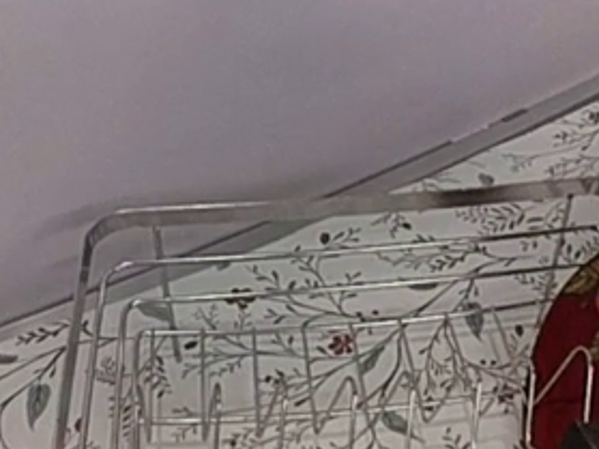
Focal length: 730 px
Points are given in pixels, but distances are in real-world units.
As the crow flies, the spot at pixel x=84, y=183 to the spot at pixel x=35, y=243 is 5.4 centimeters.
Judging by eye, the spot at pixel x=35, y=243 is 45.5 centimeters from the camera.
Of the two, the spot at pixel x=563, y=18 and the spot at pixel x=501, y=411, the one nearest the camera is the spot at pixel x=501, y=411.
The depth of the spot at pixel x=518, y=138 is 60.8 centimeters.
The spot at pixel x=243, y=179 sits 51.9 centimeters from the camera.
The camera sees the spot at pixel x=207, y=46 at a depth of 42.9 centimeters.
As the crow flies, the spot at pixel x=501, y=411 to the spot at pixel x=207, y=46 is 28.4 centimeters.
